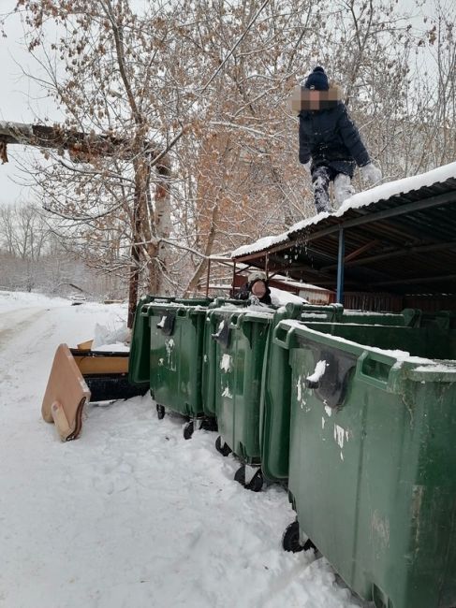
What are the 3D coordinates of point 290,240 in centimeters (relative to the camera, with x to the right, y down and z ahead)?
(93, -93, 584)

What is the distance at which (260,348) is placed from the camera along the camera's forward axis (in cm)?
283

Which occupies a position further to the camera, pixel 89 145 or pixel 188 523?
pixel 89 145

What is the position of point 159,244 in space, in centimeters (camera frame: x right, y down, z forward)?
(-156, -136, 902)

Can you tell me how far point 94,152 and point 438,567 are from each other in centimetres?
815

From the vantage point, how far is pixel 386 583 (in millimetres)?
1441

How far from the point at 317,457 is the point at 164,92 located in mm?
8013

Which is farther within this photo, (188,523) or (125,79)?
(125,79)

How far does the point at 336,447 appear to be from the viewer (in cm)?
178

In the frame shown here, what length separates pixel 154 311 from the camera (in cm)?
469

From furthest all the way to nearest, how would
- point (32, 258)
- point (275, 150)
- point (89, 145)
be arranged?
point (32, 258)
point (275, 150)
point (89, 145)

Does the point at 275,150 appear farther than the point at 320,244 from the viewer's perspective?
Yes

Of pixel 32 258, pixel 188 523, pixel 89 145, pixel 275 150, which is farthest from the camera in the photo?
pixel 32 258

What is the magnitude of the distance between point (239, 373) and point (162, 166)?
274 inches

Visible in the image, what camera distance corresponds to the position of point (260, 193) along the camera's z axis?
1190 cm

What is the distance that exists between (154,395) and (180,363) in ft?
2.57

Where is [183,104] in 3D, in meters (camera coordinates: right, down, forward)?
(-0.87, -3.93, 7.77)

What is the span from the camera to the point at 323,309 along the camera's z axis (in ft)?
10.1

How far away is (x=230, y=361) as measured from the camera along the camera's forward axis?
3.20 m

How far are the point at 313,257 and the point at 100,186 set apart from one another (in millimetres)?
4567

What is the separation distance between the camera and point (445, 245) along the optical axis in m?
4.72

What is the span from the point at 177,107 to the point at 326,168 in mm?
3764

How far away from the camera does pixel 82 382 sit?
3.88 m
